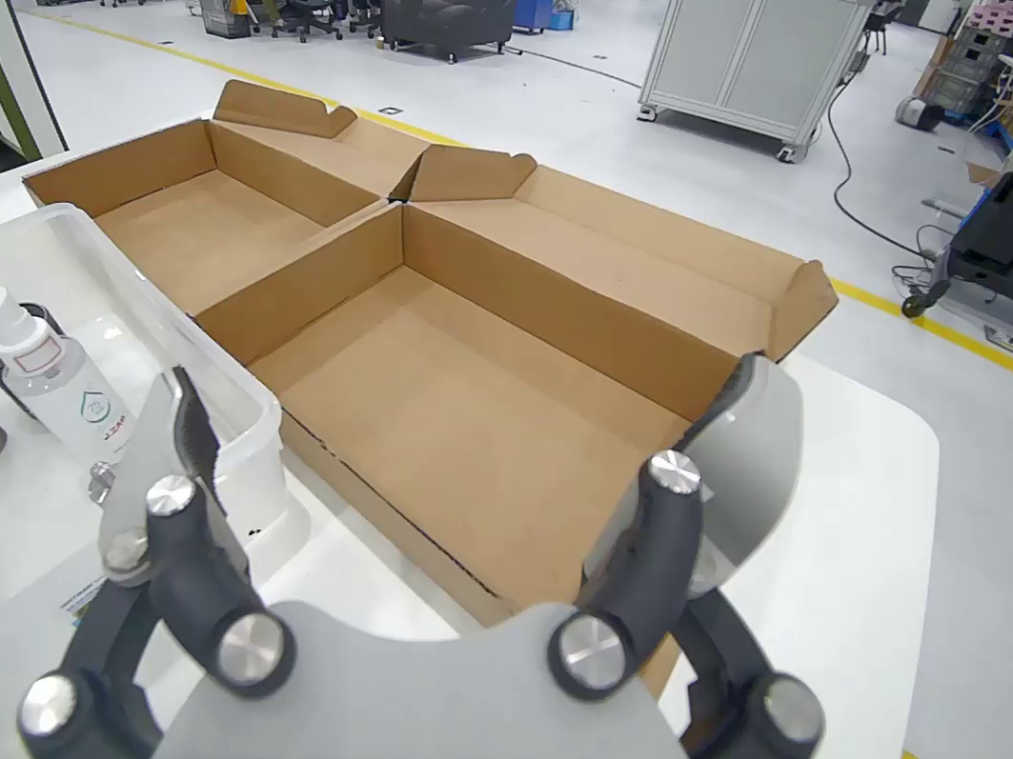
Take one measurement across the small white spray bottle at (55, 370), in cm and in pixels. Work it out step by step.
Real size ≈ 4.3 cm
Endpoints: (19, 402), (83, 347)
Size in the image = √((83 − 19)² + (402 − 347)²) = 84 px
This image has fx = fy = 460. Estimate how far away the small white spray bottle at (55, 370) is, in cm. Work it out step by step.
Distance = focal length × real size / size in the image = 460 × 4.3 / 84 = 23.5 cm
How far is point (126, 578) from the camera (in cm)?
7.8
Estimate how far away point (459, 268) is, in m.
0.42
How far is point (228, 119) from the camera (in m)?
0.58
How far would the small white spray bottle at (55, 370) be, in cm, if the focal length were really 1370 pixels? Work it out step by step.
Distance = focal length × real size / size in the image = 1370 × 4.3 / 84 = 70.1 cm
